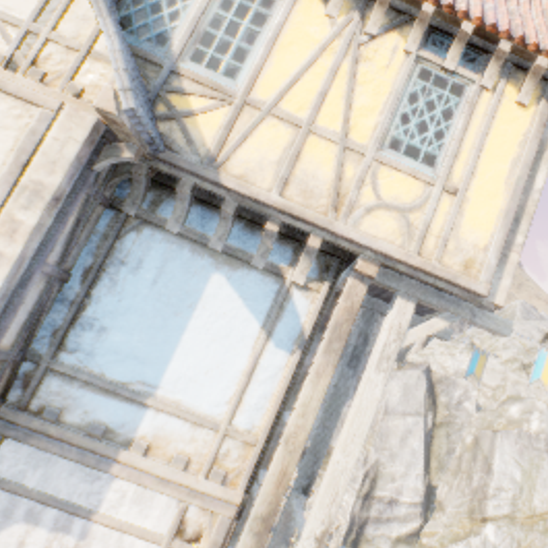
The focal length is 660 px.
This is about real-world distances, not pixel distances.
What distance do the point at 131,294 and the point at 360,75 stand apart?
3.59m

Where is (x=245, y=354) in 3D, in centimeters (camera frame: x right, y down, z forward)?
(-25, 87, 782)

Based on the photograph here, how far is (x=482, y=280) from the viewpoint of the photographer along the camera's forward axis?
7.28 m

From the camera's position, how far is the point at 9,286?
6881mm

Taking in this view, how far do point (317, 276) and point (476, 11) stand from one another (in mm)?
3724

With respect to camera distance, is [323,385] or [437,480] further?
[437,480]

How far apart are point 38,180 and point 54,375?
7.06ft

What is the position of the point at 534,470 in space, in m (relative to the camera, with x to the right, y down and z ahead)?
(15.06, 11.25, 37.24)

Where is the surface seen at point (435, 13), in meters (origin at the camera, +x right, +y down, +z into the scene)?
(1.93, -3.14, 7.46)

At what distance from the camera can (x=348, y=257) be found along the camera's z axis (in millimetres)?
7964

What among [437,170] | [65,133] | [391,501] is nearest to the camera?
[65,133]

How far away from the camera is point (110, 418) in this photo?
7.75 meters

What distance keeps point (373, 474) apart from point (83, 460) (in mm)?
36425

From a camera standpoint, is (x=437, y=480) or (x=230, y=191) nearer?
(x=230, y=191)

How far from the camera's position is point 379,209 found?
24.3 ft

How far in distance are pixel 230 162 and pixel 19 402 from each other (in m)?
3.28

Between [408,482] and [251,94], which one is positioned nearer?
[251,94]

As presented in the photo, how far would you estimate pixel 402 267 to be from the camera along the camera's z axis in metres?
7.45

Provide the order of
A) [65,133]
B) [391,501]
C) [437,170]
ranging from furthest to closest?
[391,501] → [437,170] → [65,133]

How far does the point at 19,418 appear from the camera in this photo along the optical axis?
7708mm

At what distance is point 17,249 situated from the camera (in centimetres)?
679

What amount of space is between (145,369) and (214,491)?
149cm

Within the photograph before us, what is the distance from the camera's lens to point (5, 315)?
22.8 ft
